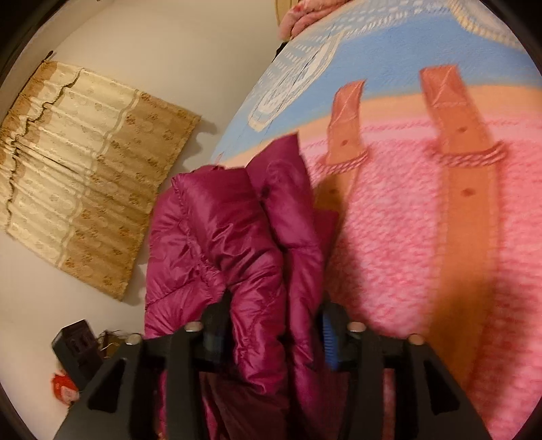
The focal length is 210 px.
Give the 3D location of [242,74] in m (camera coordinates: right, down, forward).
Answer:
(-0.293, -1.520, 1.539)

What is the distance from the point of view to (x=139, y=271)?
1.281 meters

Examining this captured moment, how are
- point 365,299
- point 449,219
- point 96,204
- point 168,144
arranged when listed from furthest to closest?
point 168,144 > point 96,204 > point 365,299 > point 449,219

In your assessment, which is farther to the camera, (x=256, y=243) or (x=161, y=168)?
(x=161, y=168)

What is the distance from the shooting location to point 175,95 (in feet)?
4.129

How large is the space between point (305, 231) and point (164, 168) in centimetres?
147.6

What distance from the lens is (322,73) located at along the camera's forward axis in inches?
12.11

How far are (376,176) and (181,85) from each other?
5.974 ft

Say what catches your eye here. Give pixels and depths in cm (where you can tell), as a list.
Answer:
- dark box [78,349]
- jacket [220,230]: 11.5 cm

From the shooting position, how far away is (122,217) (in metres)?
1.156

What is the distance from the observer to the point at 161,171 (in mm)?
1267

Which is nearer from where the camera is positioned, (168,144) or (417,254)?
(417,254)

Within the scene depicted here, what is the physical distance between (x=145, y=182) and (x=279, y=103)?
1200 mm

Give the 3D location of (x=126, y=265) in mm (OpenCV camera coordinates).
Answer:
(-1042, 224, 1202)

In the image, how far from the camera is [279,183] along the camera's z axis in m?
0.135

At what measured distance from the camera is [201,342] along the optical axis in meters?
0.076

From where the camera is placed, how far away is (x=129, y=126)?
108.3cm

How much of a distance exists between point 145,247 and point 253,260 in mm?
1504
